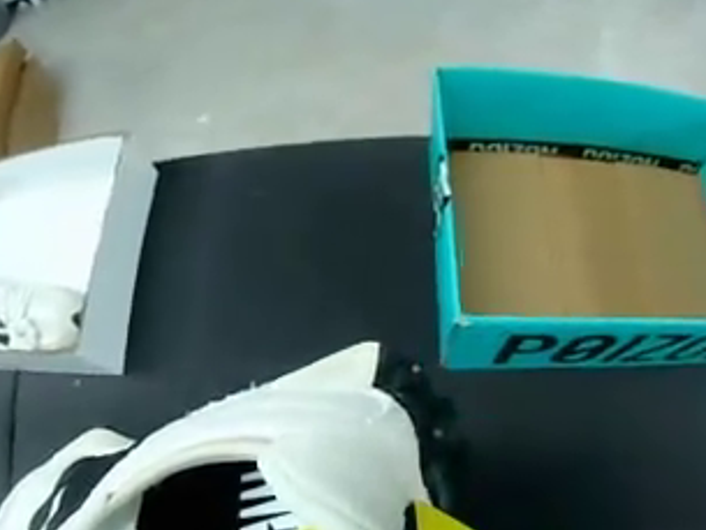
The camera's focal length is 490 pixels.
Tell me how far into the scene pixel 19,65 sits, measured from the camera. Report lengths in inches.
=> Around 65.3 in.
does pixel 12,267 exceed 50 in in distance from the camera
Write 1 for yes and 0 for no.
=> 0
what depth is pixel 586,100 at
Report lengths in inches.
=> Around 19.8 in.
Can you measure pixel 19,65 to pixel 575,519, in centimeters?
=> Around 240.6 cm.
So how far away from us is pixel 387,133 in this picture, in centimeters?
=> Around 162.3 cm.
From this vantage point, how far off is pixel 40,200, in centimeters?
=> Around 65.9 cm.
